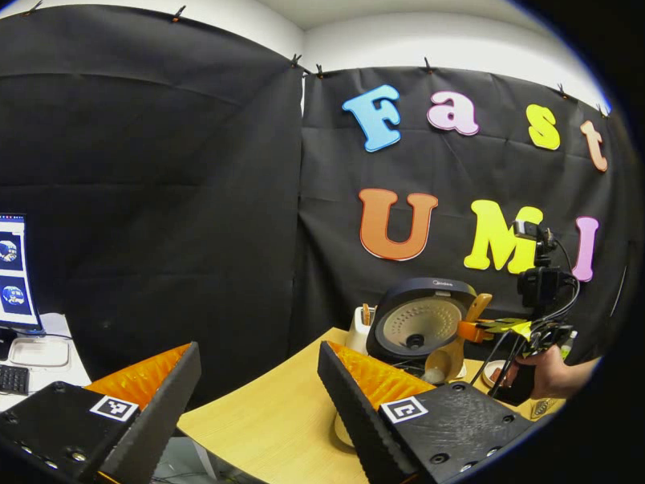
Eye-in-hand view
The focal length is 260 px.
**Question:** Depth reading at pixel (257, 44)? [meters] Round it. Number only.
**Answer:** 0.75

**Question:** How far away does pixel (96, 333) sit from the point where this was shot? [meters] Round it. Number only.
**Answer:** 0.48

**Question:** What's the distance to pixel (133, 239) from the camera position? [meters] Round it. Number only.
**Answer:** 0.57

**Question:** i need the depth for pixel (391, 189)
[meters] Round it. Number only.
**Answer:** 1.01

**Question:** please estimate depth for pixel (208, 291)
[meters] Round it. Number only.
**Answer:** 0.80

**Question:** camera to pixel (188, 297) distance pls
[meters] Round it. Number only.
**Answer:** 0.74

